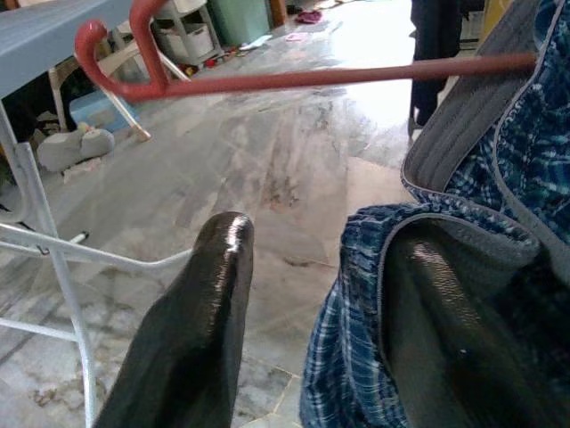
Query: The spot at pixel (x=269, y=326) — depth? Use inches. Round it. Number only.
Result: 37
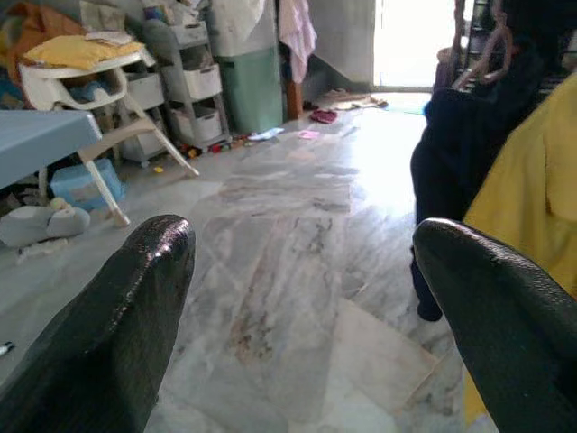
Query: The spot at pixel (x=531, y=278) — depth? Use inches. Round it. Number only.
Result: 3
